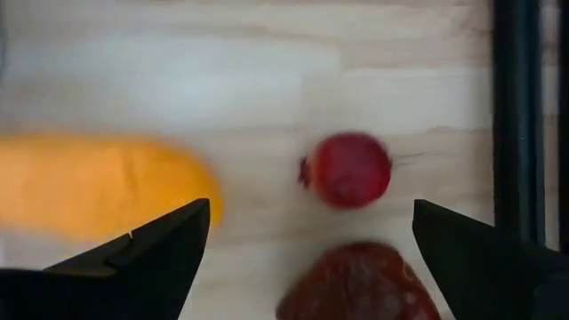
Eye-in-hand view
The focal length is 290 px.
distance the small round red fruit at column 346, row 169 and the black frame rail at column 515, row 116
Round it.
14 centimetres

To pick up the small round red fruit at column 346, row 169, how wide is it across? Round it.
4 centimetres

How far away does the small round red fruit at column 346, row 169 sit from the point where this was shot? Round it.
15 centimetres

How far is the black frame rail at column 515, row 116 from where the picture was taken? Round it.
20 centimetres

